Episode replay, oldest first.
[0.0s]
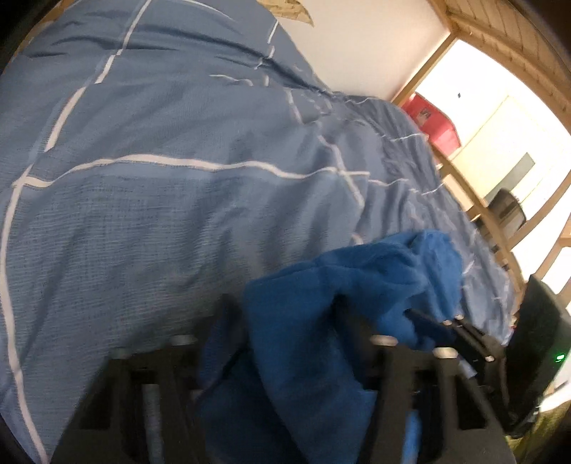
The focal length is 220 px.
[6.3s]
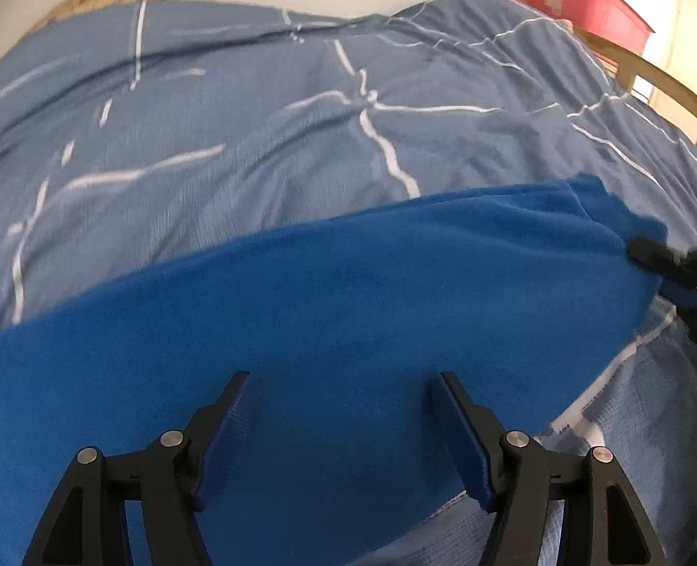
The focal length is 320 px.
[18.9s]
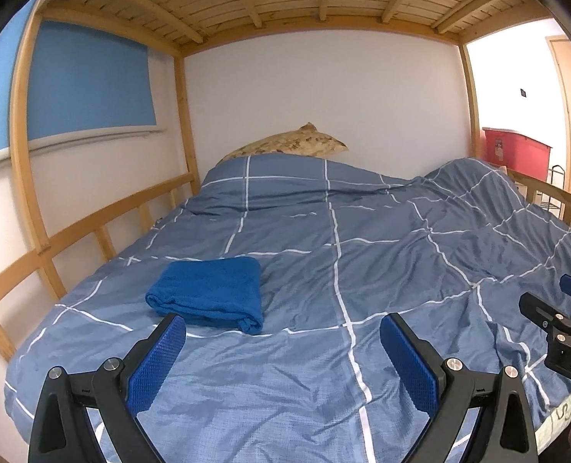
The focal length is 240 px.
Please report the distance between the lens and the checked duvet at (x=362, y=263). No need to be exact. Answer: It's about 55 centimetres away.
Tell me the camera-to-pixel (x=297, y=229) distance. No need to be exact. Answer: Approximately 72 centimetres.
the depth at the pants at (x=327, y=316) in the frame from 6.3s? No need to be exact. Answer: 13 centimetres.
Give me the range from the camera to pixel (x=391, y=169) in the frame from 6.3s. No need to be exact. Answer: Its depth is about 22 centimetres.
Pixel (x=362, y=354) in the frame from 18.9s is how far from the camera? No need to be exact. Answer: Its depth is about 31 centimetres.
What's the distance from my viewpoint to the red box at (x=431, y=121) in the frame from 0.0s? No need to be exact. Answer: Somewhere near 100 centimetres.
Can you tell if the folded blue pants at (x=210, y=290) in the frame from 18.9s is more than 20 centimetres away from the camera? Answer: yes
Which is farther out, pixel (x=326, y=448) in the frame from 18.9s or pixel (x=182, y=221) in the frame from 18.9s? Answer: Pixel (x=182, y=221) in the frame from 18.9s is deeper.
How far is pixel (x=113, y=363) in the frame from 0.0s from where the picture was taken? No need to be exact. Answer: 5 centimetres.
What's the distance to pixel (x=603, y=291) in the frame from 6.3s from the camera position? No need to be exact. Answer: Approximately 13 centimetres.
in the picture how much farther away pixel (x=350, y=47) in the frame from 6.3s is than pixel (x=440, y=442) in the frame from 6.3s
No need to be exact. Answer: Just about 25 centimetres.
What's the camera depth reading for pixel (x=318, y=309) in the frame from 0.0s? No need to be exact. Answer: Its depth is about 10 centimetres.
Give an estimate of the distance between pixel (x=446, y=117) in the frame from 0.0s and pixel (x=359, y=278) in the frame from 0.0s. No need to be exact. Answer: I get 150 centimetres.
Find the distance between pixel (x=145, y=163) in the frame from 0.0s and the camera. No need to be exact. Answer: 12 centimetres or so.
